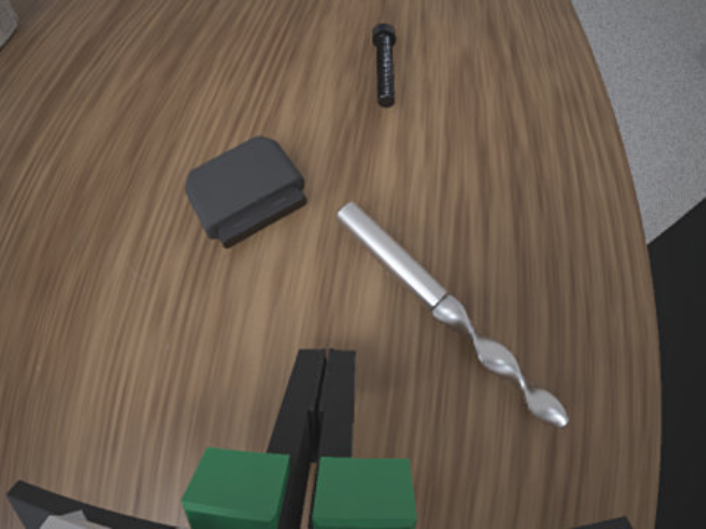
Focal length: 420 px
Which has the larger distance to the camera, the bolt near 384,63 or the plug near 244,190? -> bolt
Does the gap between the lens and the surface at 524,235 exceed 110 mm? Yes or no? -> Yes.
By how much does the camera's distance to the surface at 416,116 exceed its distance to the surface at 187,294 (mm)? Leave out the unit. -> 35
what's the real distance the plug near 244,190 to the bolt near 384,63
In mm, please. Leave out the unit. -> 90
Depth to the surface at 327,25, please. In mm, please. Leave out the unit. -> 204
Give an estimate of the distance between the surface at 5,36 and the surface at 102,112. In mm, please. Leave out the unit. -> 177
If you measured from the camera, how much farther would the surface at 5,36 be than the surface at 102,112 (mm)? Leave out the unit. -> 31
